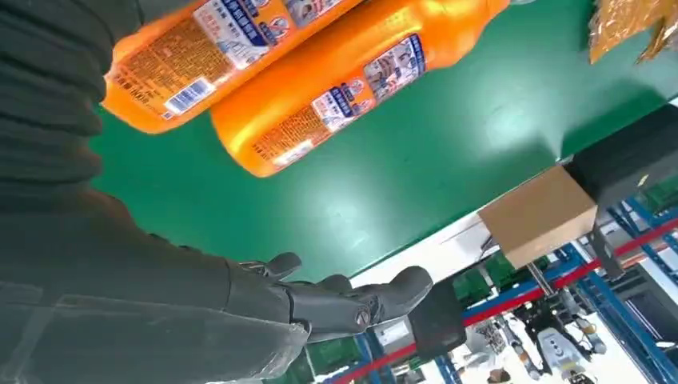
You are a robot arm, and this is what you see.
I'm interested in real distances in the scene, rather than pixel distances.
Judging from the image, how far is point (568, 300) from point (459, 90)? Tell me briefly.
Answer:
Somewhere around 3.38 m.
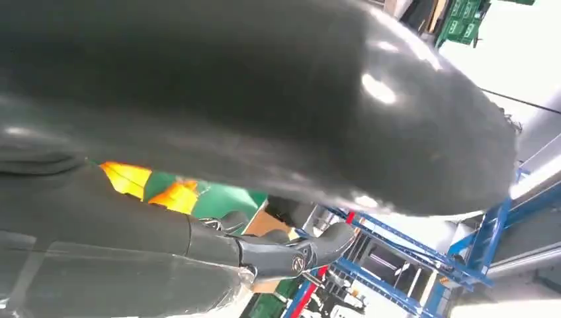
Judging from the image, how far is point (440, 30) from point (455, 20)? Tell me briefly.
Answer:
Somewhere around 0.17 m.
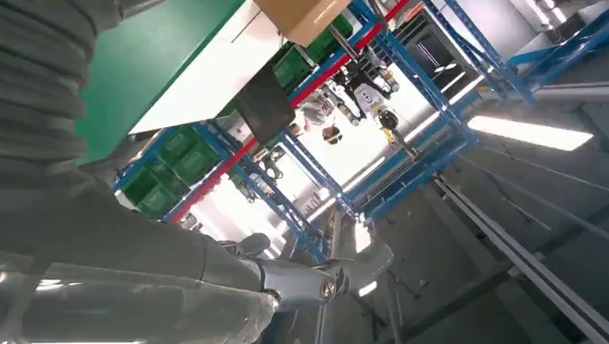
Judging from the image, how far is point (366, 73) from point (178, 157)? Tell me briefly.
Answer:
Somewhere around 2.12 m.
